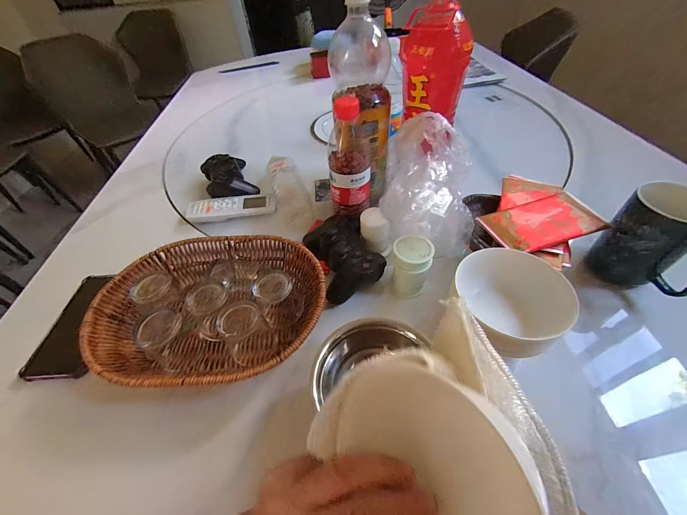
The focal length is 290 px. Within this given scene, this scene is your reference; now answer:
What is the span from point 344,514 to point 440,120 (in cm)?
41.4

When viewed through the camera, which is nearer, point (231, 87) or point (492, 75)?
point (492, 75)

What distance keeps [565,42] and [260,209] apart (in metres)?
1.433

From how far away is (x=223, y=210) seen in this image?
0.543 metres

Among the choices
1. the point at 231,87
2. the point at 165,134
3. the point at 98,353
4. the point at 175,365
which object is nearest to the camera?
the point at 98,353

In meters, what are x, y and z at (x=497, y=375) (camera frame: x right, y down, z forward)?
(0.093, 0.071, 0.175)

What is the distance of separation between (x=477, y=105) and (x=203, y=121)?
80.6 centimetres

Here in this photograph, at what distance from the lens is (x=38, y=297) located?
18.42 inches

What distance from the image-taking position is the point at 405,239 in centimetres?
37.7

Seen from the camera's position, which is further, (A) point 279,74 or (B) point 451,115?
(A) point 279,74

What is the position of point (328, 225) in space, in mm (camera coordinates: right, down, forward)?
(-23, -50, 454)

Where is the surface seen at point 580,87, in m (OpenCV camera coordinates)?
(1.185, -0.853, 1.464)

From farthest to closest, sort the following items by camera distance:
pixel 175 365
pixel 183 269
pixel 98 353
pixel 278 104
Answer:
pixel 278 104
pixel 183 269
pixel 175 365
pixel 98 353

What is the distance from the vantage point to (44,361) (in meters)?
0.377

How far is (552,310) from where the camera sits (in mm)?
309

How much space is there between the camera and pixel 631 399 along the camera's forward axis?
53.6 cm

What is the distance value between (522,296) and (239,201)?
1.587ft

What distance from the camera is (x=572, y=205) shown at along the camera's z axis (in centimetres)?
39.4

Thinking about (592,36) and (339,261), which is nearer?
(339,261)

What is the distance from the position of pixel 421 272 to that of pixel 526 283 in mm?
114

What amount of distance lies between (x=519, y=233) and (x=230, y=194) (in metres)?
0.490

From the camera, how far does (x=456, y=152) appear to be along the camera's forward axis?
1.322 ft

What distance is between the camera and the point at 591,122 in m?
0.751
